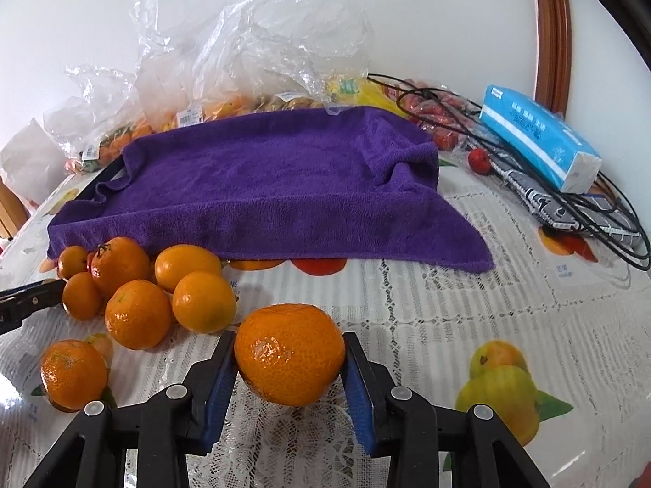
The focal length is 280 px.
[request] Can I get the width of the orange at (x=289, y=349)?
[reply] 4.0 cm
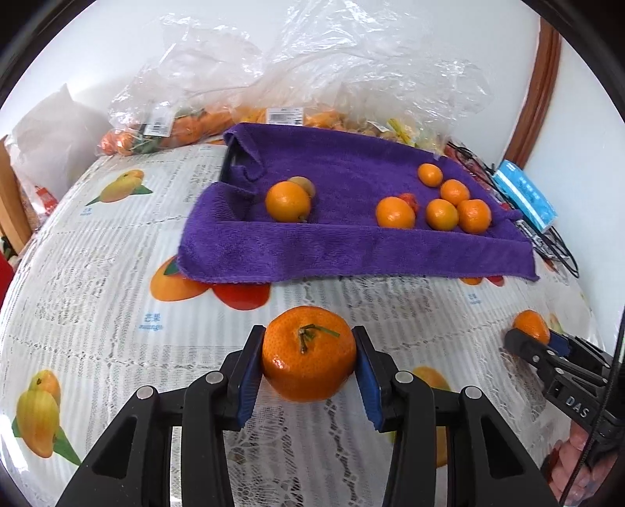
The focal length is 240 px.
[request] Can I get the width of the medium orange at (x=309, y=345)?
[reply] 3.8 cm
